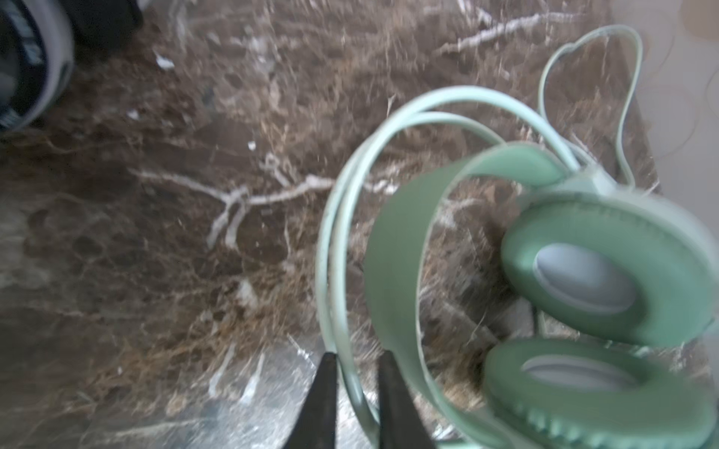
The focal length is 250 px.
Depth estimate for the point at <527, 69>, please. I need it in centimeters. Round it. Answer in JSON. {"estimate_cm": 25}
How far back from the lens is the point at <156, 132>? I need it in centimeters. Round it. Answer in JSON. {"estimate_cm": 13}
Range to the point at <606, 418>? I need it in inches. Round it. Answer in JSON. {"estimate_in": 4}
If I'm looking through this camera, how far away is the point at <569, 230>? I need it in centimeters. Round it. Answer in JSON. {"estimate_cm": 14}
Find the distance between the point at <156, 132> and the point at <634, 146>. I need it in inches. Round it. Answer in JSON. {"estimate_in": 20}
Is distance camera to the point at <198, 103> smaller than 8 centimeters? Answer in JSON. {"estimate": false}
